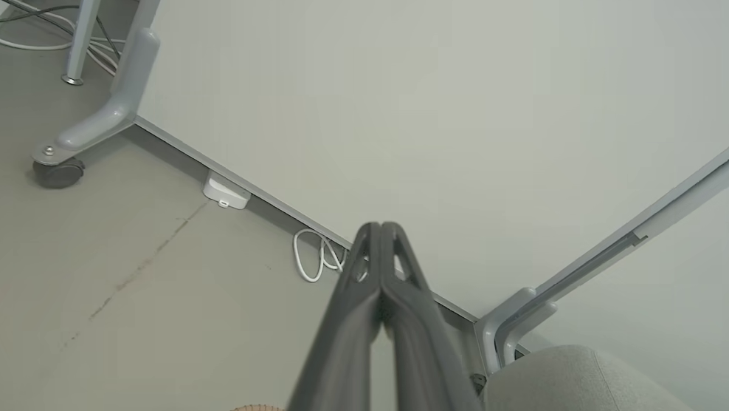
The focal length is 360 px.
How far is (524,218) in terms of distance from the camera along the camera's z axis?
2.457 feet

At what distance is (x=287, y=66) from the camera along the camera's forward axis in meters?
0.642

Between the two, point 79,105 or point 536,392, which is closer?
point 536,392

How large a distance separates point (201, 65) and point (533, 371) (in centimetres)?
80.9

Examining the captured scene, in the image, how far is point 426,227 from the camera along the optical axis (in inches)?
31.11

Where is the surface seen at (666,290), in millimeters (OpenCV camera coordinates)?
(731, 205, 804)

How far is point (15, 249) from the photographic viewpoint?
514 millimetres

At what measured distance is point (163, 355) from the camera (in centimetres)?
52.9

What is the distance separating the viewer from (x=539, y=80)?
600mm

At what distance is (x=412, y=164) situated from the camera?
713mm

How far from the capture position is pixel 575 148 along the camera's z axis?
2.147ft

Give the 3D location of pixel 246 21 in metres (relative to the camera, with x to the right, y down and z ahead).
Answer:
(-0.195, -0.306, 0.610)

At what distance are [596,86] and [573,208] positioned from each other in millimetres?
253

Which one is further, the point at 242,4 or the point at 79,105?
the point at 79,105

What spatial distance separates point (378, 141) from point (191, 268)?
409mm

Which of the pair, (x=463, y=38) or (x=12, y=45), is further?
(x=12, y=45)

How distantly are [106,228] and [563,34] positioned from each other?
2.662 ft

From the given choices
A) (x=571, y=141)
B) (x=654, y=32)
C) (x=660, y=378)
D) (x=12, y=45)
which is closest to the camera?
(x=654, y=32)

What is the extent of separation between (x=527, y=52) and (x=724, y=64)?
339 millimetres

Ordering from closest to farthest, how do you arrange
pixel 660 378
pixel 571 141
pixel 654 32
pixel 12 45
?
pixel 654 32
pixel 571 141
pixel 12 45
pixel 660 378

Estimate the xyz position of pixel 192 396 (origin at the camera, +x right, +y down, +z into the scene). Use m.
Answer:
(-0.240, 0.267, 0.512)

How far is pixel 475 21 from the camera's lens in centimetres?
56.6

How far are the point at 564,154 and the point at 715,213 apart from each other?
371 mm
